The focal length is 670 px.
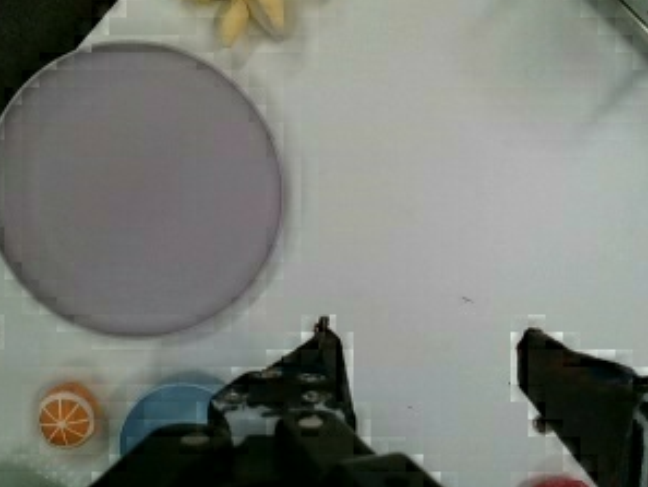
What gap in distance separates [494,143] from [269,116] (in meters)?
0.181

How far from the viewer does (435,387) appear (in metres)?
0.553

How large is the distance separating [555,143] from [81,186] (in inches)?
14.74

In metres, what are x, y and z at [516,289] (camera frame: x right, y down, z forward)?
(0.155, 0.037, 0.553)

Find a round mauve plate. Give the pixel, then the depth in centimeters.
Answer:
[134,186], 51.4 centimeters

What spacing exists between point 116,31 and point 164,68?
5.1cm

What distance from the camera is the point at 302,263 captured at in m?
0.537

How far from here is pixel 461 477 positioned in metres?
0.555

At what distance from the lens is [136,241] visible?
0.513m

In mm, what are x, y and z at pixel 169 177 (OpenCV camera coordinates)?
(-119, -51, 517)

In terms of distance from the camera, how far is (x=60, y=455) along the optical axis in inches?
20.87

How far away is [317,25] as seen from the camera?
53.2cm

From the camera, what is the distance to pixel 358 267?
0.542 meters

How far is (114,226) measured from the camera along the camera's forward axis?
51.1cm

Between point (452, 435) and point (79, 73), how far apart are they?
16.07 inches
